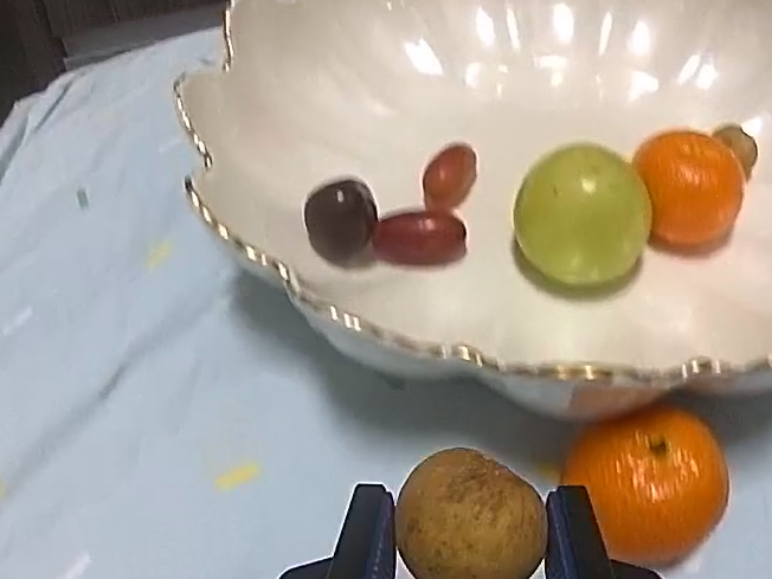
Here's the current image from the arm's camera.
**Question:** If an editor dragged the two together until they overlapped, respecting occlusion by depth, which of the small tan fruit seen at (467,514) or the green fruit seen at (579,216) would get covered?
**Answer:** the green fruit

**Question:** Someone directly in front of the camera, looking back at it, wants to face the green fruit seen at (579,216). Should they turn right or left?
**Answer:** left

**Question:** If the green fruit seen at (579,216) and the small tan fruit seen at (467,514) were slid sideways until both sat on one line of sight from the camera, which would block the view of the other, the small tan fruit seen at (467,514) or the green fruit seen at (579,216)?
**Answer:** the small tan fruit

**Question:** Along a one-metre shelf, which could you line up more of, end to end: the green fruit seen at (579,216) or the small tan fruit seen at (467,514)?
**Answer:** the small tan fruit

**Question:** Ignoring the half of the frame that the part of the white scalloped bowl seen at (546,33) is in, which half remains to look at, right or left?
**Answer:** left

